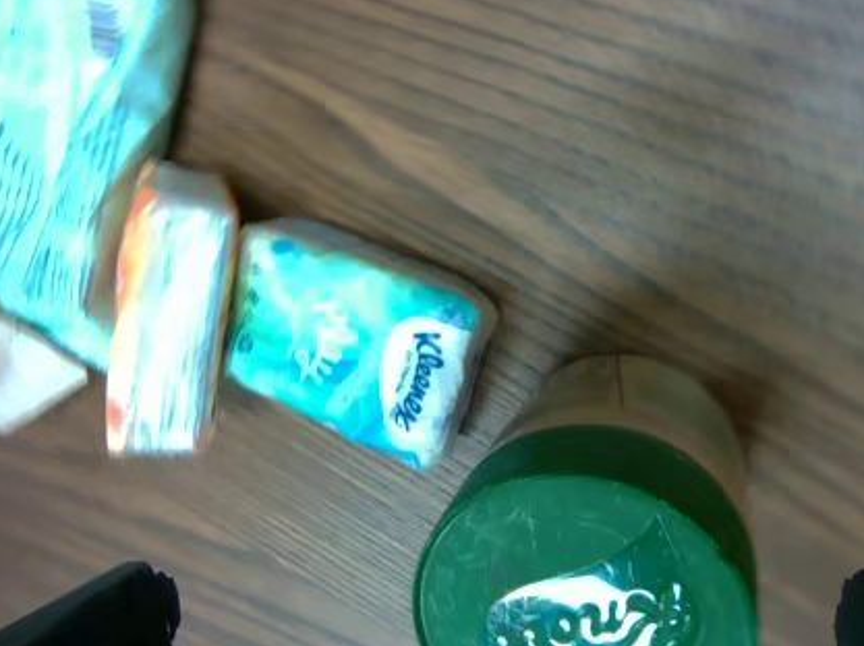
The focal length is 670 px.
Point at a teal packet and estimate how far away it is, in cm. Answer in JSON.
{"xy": [361, 330], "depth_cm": 18.6}
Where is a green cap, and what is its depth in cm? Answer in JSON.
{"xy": [587, 618], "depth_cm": 12.0}
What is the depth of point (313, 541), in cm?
24.3
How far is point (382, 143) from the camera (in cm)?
19.8
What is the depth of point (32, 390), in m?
0.23
